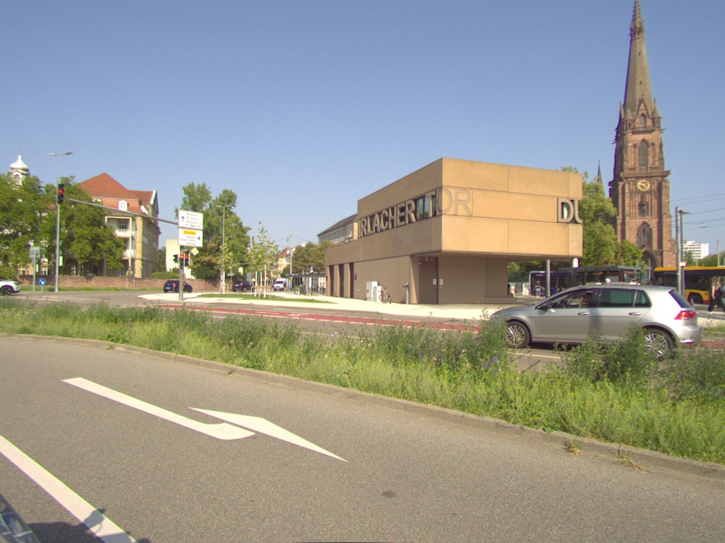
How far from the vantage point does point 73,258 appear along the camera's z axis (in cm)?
7444

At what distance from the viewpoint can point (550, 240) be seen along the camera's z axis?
2542 centimetres

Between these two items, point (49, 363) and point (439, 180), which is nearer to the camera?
point (49, 363)

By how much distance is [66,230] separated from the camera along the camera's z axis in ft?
239

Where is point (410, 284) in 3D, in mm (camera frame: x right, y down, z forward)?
(2767, 713, 26196)

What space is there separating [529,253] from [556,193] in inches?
149

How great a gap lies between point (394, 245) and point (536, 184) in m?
8.74

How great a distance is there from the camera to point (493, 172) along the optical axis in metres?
24.2

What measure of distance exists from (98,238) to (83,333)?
79.8 m

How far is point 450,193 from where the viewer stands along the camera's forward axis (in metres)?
23.3

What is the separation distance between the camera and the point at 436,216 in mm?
23622

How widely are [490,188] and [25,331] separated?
68.8ft

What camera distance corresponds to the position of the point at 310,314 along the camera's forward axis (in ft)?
67.0

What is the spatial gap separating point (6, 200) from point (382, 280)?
7119 centimetres

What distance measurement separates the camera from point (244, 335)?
7.81m

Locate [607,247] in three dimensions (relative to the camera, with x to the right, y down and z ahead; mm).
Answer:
(38508, -3690, 72472)

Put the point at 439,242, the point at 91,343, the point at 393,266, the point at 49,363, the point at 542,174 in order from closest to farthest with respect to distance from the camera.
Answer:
the point at 49,363, the point at 91,343, the point at 439,242, the point at 542,174, the point at 393,266

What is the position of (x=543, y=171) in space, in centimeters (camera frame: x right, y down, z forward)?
(1000, -537, 2543)

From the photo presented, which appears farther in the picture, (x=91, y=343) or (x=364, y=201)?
(x=364, y=201)

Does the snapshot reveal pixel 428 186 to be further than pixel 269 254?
No

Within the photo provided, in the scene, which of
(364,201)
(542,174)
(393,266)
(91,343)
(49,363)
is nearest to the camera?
(49,363)

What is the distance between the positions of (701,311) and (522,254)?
1641 centimetres

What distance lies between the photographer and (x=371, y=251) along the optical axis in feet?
105
